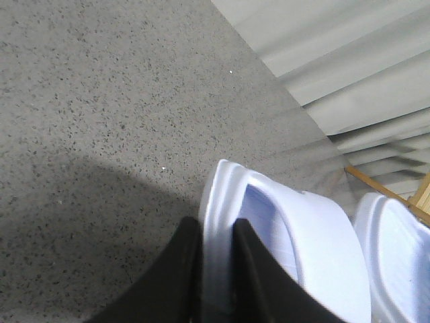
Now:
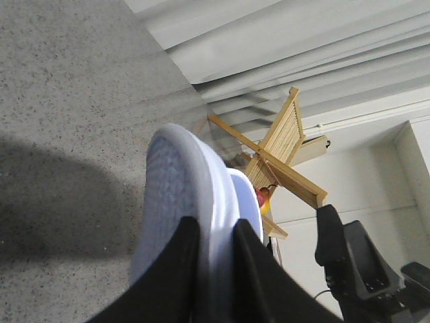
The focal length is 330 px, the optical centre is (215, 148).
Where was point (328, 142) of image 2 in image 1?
out of view
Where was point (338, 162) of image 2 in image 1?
out of view
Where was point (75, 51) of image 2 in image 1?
[233, 118]
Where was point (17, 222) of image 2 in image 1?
hidden
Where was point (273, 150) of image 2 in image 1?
[427, 206]
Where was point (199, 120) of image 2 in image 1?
[336, 171]
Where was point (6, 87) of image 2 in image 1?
[190, 153]
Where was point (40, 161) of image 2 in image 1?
hidden
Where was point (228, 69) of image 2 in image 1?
[368, 120]
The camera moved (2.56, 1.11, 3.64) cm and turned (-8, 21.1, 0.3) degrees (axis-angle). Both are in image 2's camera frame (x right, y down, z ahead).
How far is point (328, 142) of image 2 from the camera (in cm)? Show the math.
In image 1: out of view, so can't triangulate
Depth by eye ≈ 167.5 cm
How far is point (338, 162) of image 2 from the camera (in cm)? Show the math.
In image 1: out of view, so can't triangulate
Depth by eye ≈ 185.5 cm
